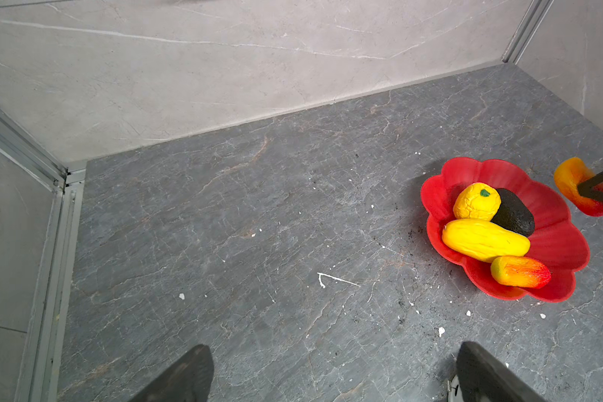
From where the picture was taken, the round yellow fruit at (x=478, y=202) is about 413 mm away.
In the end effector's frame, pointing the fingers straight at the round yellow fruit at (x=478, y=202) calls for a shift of 236 mm to the right and 77 mm down.
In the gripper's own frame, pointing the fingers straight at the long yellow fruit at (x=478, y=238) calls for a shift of 224 mm to the right and 115 mm down.
